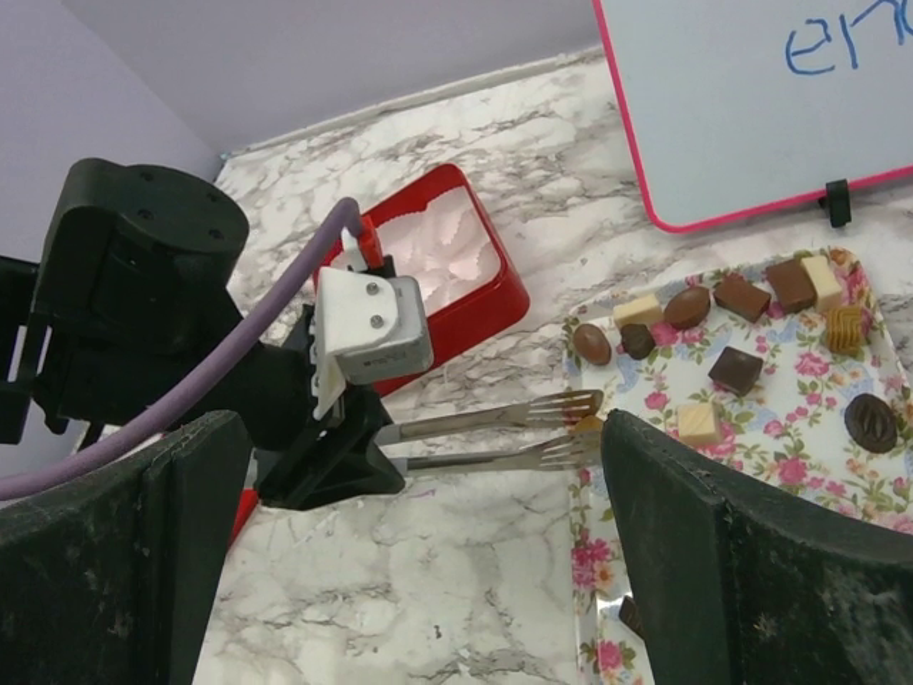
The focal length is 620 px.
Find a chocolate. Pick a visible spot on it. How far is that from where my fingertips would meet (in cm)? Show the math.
Where the fingertips would meet: at (421, 425), depth ≈ 14.9 cm
Chocolate: at (689, 306), depth ≈ 45.8 cm
Ahead = object depth - fingertip depth = 45.8 - 14.9 = 30.9 cm
Right of the fingertips ≈ 18.8 cm
Down from the fingertips ≈ -4.9 cm
Straight-line distance = √(ahead² + right² + down²) = √(30.9² + 18.8² + (-4.9)²) = 36.5 cm
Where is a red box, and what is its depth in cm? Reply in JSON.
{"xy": [491, 307], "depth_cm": 53.2}
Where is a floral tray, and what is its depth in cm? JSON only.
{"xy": [785, 443], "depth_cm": 39.4}
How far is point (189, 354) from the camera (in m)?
0.278
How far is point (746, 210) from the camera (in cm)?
46.9
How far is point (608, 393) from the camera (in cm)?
47.2
